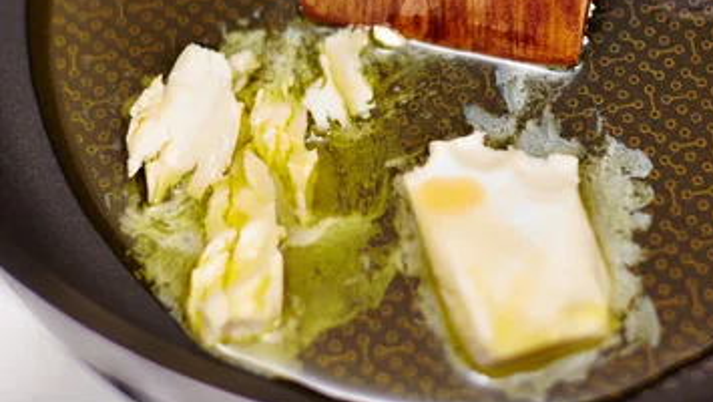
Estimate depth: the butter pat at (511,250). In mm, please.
402 millimeters
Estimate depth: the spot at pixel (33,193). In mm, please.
428 millimeters
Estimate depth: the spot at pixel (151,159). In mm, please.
426 millimeters
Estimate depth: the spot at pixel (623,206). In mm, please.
423 millimeters
